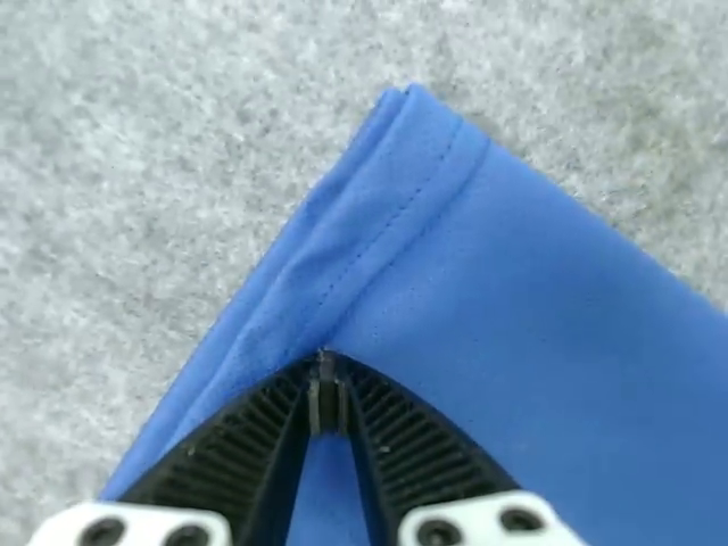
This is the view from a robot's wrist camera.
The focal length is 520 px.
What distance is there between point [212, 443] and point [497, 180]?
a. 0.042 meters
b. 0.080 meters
b. 0.080 meters
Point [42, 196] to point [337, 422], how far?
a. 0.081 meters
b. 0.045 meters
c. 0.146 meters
a. 0.081 meters
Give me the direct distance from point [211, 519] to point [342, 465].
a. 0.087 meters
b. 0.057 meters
b. 0.057 meters
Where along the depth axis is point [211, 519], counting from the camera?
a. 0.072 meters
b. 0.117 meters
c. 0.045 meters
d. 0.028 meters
a. 0.072 meters
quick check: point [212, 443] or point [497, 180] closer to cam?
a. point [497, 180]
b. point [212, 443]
b. point [212, 443]
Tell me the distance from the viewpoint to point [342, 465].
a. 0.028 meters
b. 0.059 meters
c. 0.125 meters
c. 0.125 meters
